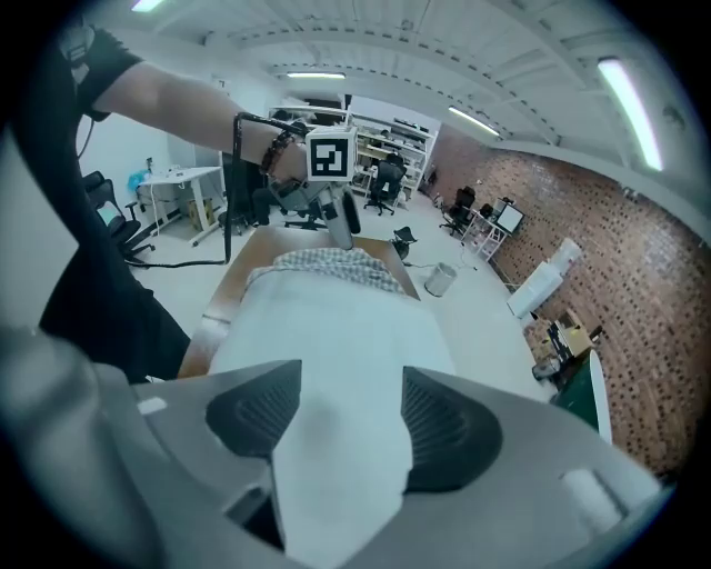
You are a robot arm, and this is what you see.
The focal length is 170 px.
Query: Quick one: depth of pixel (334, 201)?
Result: In camera coordinates, pixel (334, 201) has a depth of 0.24 meters.
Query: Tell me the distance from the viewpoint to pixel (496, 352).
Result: The photo places pixel (496, 352) at a depth of 1.35 meters.
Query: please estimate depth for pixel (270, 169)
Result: From where the picture was taken, pixel (270, 169) is about 0.22 meters away.
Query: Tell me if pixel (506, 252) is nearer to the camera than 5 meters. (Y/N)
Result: Y.
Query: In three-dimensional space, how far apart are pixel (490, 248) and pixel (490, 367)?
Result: The 3D distance between pixel (490, 248) and pixel (490, 367) comes to 2.66 meters.
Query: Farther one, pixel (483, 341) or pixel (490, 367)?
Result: For pixel (483, 341) versus pixel (490, 367), the deeper object is pixel (483, 341).
